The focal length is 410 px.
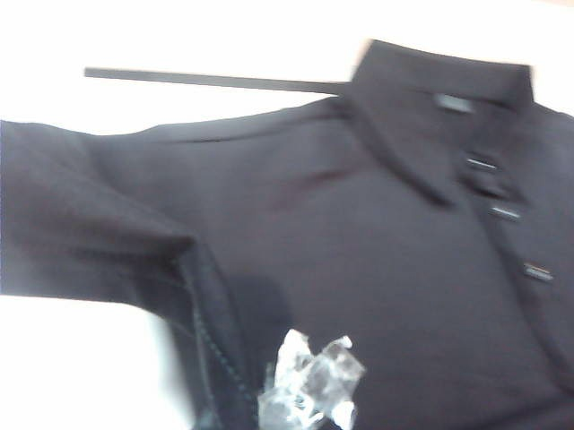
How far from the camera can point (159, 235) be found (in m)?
0.192

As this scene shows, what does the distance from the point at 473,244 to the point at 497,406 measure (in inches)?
3.77

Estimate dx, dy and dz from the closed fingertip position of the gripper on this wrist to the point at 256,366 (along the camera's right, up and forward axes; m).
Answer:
(-0.008, -0.031, 0.091)

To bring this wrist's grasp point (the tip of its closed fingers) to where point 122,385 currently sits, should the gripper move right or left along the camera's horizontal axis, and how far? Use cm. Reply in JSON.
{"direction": "left", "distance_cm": 6.1}

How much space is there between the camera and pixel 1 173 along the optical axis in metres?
0.183

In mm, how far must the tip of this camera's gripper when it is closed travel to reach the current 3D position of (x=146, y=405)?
96

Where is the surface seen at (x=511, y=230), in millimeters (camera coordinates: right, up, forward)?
(146, -10, 276)

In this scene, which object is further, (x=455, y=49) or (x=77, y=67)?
(x=455, y=49)

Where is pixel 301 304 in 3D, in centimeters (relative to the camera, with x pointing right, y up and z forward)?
(0.4, -4.5, 21.0)

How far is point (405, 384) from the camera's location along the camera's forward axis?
205 mm

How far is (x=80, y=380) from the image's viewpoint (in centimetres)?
16.3

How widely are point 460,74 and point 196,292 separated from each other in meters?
0.279

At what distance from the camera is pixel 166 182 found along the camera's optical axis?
0.720 ft

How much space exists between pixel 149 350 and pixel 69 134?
4.75 inches

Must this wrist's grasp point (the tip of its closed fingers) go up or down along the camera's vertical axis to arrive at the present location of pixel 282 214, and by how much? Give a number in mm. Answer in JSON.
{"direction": "up", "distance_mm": 39}

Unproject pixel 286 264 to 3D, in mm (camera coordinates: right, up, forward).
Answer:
(-4, -26, 217)

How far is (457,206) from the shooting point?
27.2cm

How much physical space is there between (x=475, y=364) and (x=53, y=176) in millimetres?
234

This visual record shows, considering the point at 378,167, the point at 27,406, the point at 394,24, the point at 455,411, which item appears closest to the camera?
the point at 27,406

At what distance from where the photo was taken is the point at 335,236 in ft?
0.765

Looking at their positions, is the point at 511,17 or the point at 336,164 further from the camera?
the point at 511,17

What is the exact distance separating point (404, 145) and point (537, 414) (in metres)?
0.175

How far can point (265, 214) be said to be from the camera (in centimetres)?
22.8

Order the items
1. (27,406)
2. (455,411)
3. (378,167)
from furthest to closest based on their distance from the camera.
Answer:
(378,167), (455,411), (27,406)

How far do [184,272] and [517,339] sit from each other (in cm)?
19.3

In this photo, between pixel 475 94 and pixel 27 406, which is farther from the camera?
pixel 475 94

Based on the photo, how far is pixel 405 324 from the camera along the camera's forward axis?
8.75 inches
